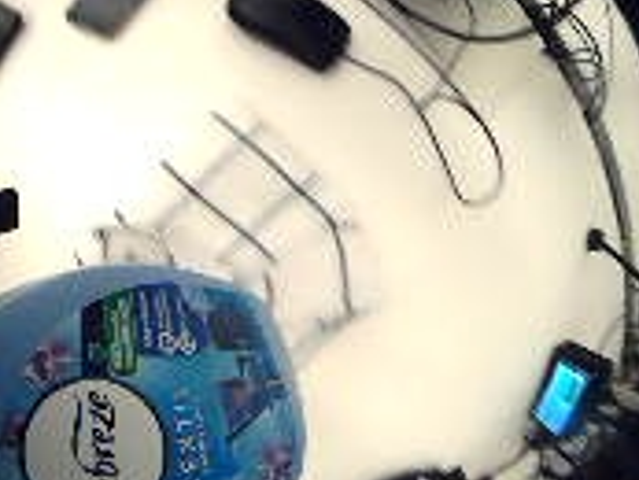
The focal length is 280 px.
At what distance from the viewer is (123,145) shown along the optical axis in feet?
0.597

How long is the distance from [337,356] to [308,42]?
10.91 inches

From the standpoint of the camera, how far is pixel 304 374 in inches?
10.39

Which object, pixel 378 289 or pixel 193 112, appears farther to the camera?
pixel 378 289

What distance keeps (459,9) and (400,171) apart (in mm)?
208

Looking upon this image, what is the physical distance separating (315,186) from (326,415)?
0.237 meters

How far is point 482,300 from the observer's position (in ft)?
0.983

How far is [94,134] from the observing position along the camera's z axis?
0.173m

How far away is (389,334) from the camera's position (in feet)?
0.898

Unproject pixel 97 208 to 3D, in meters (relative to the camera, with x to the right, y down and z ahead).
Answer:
(-0.184, -0.024, 0.185)

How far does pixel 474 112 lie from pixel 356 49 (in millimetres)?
136

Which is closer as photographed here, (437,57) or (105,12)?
(105,12)

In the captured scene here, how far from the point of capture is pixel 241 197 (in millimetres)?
211

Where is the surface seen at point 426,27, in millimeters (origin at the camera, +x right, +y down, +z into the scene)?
(121, -203, 230)

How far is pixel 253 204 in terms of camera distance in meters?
0.214

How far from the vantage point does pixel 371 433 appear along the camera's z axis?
0.966ft

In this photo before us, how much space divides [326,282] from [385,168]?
111 mm

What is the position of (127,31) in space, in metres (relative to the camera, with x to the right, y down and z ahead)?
(-0.159, -0.188, 0.164)

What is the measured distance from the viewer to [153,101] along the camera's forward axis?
18.2 centimetres

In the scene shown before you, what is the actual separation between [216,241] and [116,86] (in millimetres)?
163

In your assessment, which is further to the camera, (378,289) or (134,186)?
(378,289)
